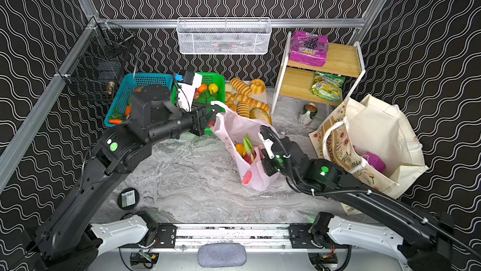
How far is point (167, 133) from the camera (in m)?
0.448
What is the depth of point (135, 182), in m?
0.885
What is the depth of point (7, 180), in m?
0.517
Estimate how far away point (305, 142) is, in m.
1.006
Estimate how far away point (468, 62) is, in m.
0.553
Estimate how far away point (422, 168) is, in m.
0.610
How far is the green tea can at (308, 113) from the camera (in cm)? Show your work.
Actual size ≈ 11.5 cm
Edges: (302, 124), (313, 102)
Size in pixels = √((313 - 302)² + (124 - 102)²) = 25 px
Focal length ≈ 210 px
Depth = focal length × actual size / size in pixels = 210 × 11.5 / 25 = 96.6 cm
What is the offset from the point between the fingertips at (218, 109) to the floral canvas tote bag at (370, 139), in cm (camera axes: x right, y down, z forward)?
59.2, 11.5, 26.3
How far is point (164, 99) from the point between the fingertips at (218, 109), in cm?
20.3
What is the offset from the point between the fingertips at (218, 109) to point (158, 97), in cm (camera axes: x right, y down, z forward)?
-11.2, -2.4, -17.2
